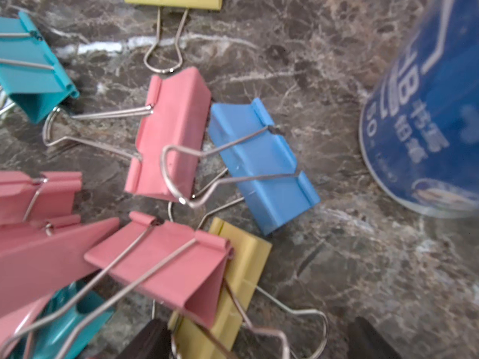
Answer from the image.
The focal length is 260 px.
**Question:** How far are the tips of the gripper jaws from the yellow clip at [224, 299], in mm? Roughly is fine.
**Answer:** 18 millimetres

